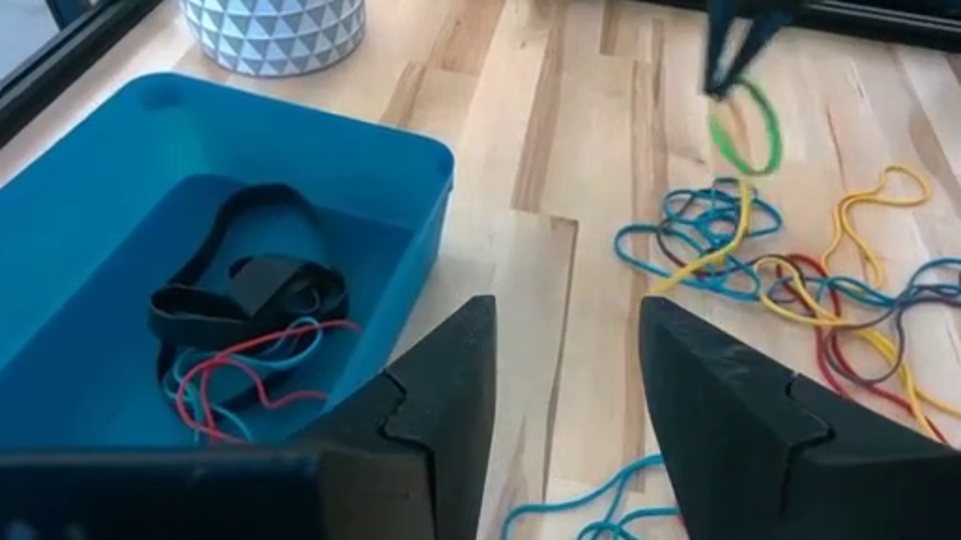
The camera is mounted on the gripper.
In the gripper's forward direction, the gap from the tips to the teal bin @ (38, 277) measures 16.4 cm.
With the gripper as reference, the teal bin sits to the left.
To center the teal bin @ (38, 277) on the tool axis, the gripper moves 24.1 cm to the left and 7.1 cm down.
